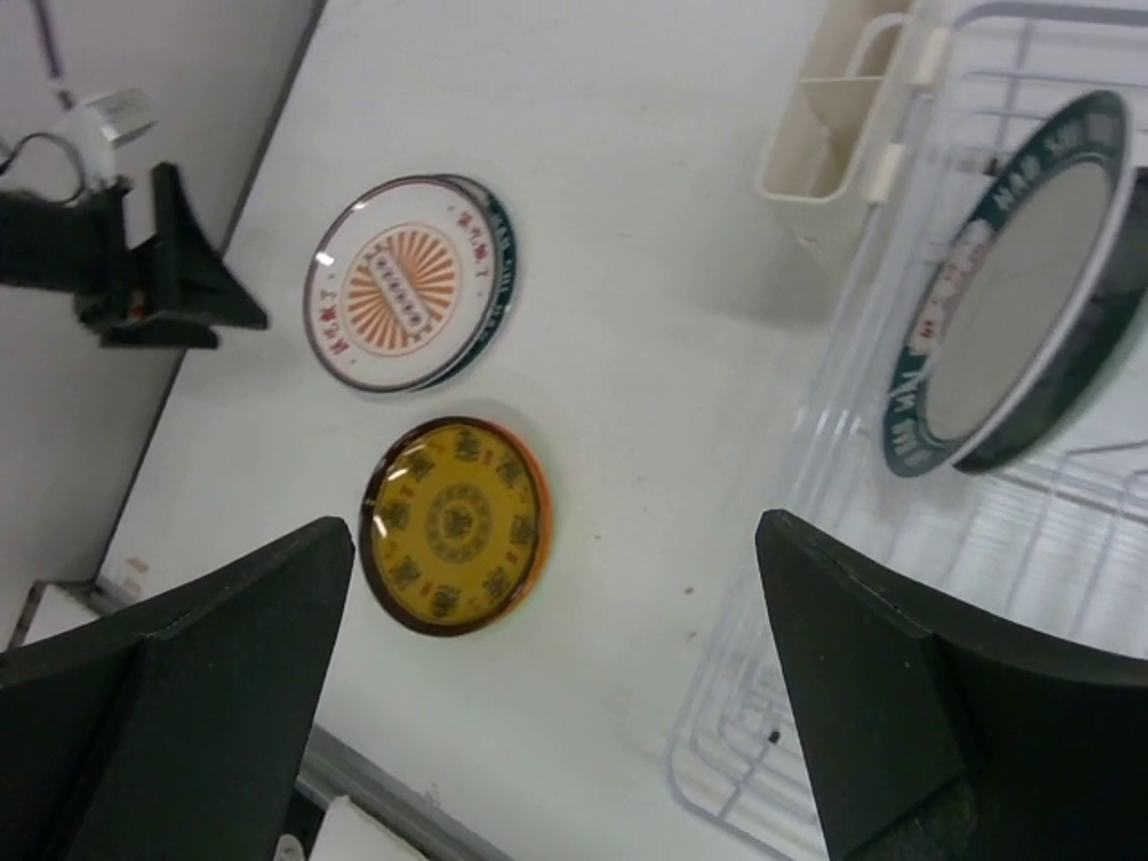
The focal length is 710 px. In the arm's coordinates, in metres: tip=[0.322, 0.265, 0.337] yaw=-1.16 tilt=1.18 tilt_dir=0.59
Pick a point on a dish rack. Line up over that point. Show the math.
Dish rack: pixel (1077, 592)
Spot straight below the gripper: (778, 592)
Error right in the picture: about 0.153 m
Error up in the picture: about -0.006 m
Picture right, in the arm's axes = (cos(yaw), sin(yaw)) = (cos(-1.16), sin(-1.16)) = (0.399, -0.917)
Picture up, in the arm's axes = (-sin(yaw), cos(yaw)) = (0.917, 0.399)
Move = error right * picture right + error up * picture up = 0.153 * (0.399, -0.917) + (-0.006) * (0.917, 0.399) = (0.056, -0.143) m
New position = tip + move = (0.322, 0.265) + (0.056, -0.143) = (0.378, 0.122) m
Length of the move = sqrt(0.056^2 + (-0.143)^2) = 0.154 m
Lined up to begin with (within 0.02 m)? 0.154 >= 0.02, so no
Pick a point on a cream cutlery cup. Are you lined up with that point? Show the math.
Cream cutlery cup: pixel (840, 126)
Spot straight below the gripper: (778, 592)
Error right in the picture: about 0.067 m
Error up in the picture: about 0.216 m
Picture right, in the arm's axes = (cos(yaw), sin(yaw)) = (cos(-1.16), sin(-1.16)) = (0.399, -0.917)
Picture up, in the arm's axes = (-sin(yaw), cos(yaw)) = (0.917, 0.399)
Move = error right * picture right + error up * picture up = 0.067 * (0.399, -0.917) + 0.216 * (0.917, 0.399) = (0.225, 0.025) m
New position = tip + move = (0.322, 0.265) + (0.225, 0.025) = (0.547, 0.290) m
Length of the move = sqrt(0.225^2 + 0.025^2) = 0.226 m
Lined up (within 0.02 m)? 0.226 >= 0.02, so no
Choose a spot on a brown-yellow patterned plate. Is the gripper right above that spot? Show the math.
Brown-yellow patterned plate: pixel (456, 524)
Spot straight below the gripper: (778, 592)
Error right in the picture: about -0.213 m
Error up in the picture: about 0.052 m
Picture right, in the arm's axes = (cos(yaw), sin(yaw)) = (cos(-1.16), sin(-1.16)) = (0.399, -0.917)
Picture up, in the arm's axes = (-sin(yaw), cos(yaw)) = (0.917, 0.399)
Move = error right * picture right + error up * picture up = -0.213 * (0.399, -0.917) + 0.052 * (0.917, 0.399) = (-0.037, 0.216) m
New position = tip + move = (0.322, 0.265) + (-0.037, 0.216) = (0.285, 0.481) m
Length of the move = sqrt((-0.037)^2 + 0.216^2) = 0.219 m
Lined up (within 0.02 m)? 0.219 >= 0.02, so no
